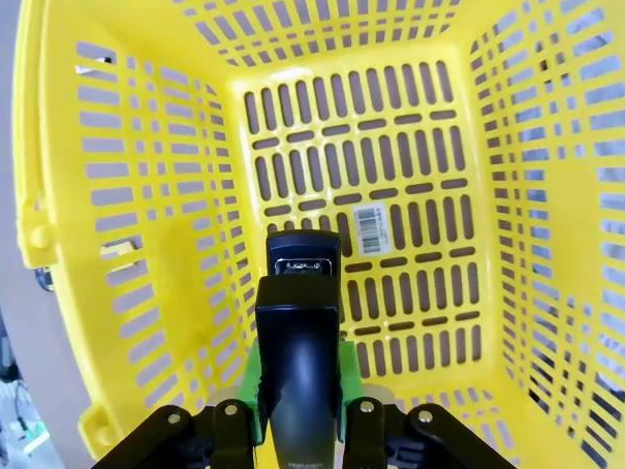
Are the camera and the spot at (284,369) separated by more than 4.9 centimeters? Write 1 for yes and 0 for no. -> 1
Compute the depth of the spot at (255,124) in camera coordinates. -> 25.5 centimeters
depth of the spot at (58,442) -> 32.4 centimeters
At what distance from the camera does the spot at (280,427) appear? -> 12.7 centimeters
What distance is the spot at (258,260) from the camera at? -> 26.6 centimeters
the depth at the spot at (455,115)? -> 23.8 centimeters
